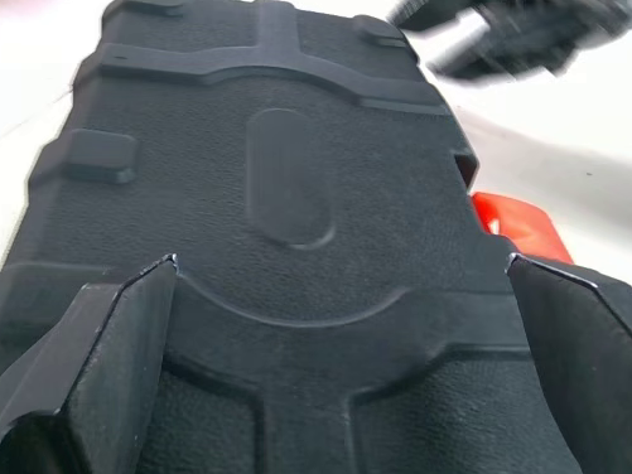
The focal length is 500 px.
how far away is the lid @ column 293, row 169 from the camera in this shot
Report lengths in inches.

5.6

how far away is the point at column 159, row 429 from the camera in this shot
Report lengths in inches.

3.4

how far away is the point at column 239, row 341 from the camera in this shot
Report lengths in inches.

4.0

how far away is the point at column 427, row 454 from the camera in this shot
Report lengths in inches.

3.7

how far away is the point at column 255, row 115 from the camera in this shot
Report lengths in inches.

6.2

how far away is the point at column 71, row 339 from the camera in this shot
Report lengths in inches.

2.6

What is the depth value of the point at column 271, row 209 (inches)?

5.1

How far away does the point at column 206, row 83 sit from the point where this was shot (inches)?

6.4

